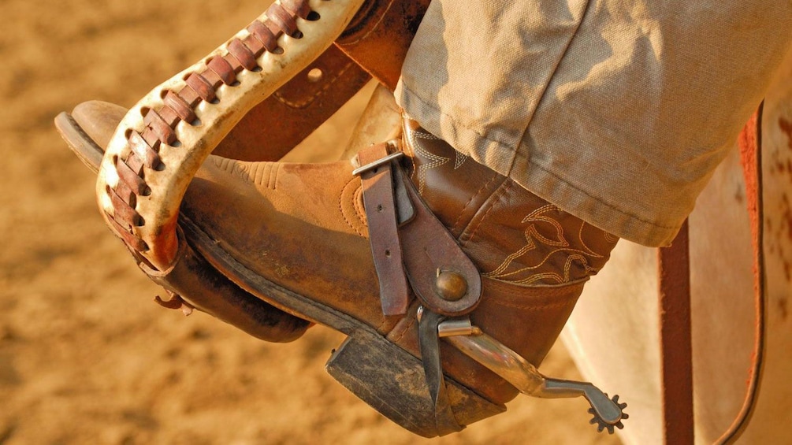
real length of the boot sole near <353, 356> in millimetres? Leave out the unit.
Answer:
296
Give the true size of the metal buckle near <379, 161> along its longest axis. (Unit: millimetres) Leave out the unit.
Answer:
32
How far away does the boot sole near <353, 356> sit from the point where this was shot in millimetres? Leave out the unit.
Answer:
762
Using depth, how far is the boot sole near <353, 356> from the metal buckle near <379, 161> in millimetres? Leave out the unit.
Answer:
115
